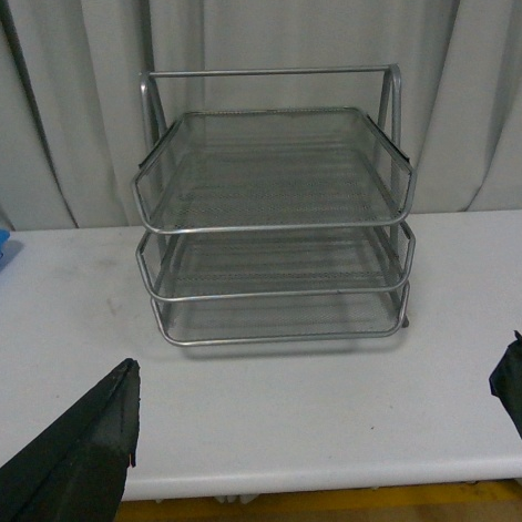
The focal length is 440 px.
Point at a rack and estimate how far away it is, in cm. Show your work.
Location: (308, 225)
Edge pixels: (138, 210), (412, 201)
Span in pixels = sqrt((412 - 138)**2 + (210 - 201)**2) = 274 px
Physical span ~ 24.6 cm
Depth = focal length * physical span / span in pixels = 440 * 24.6 / 274 = 39.5 cm
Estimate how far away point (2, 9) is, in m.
0.57
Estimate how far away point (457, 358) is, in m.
0.47
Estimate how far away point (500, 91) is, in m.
0.65
